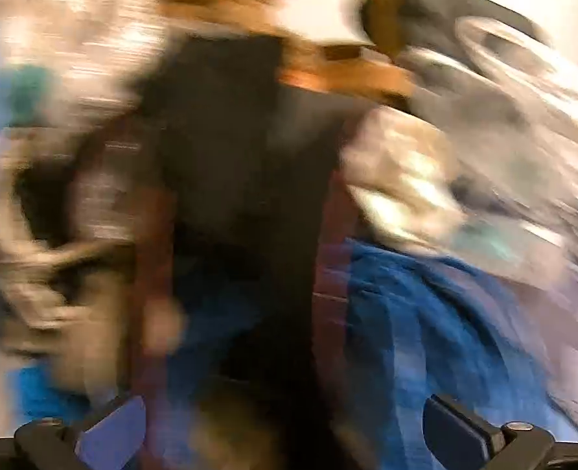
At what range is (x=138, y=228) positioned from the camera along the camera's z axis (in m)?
0.34

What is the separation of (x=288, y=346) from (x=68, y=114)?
296mm

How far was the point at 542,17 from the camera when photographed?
1.51 metres

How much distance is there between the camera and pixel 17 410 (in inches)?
12.51

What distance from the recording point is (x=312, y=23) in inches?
35.03

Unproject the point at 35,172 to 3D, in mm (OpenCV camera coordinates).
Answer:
(-233, -62, 402)

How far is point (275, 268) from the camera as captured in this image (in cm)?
30.2

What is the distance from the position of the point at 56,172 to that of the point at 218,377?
0.770 ft

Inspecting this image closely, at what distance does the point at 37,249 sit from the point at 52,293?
4.1cm

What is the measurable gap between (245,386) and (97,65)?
345mm

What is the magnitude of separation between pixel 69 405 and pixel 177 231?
156 millimetres

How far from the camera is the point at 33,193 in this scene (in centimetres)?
39.7

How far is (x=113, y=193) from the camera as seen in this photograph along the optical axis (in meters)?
0.36

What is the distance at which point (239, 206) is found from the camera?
0.33 m

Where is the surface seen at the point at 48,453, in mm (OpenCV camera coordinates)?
(-43, 38, 72)

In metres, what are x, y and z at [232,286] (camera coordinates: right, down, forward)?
(-0.039, 0.035, 0.328)

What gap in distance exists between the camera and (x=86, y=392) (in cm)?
31.4

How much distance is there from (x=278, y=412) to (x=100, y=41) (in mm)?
419
